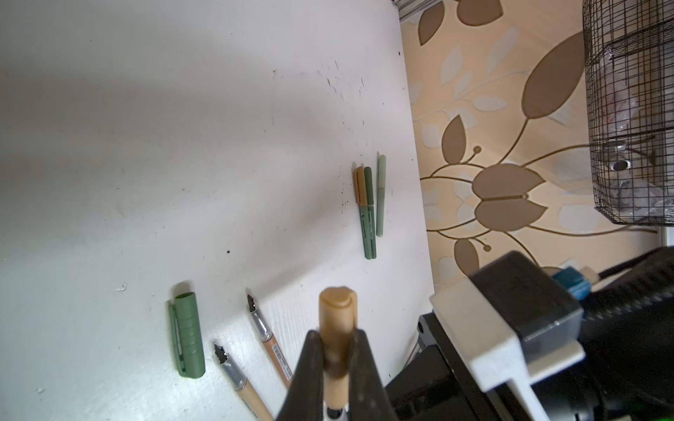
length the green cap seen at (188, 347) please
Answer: 5.7 cm
